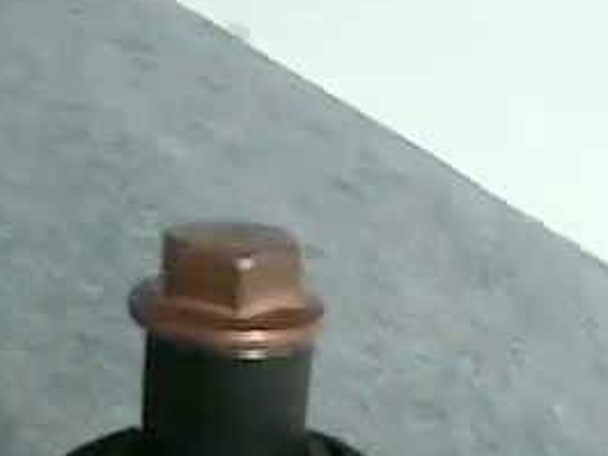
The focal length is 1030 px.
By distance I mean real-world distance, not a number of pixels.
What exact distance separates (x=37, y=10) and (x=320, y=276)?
16.7 centimetres

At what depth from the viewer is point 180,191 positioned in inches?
14.37

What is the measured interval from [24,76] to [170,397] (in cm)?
29.0

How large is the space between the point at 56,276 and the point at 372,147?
189mm

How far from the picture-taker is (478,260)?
1.373 feet

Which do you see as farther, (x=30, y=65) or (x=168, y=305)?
(x=30, y=65)

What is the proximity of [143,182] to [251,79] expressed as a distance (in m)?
0.11

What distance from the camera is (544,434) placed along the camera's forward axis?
0.35 m

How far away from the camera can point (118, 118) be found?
38.5cm

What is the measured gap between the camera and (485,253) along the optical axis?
1.393 ft

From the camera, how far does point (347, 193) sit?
1.359 ft

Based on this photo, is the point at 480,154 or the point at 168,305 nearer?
the point at 168,305

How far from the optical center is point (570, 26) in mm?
430

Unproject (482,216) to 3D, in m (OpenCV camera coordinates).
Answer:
(0.077, -0.005, 0.449)

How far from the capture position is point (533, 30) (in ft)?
1.43

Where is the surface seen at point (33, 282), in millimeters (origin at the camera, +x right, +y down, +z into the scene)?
(-78, 16, 297)
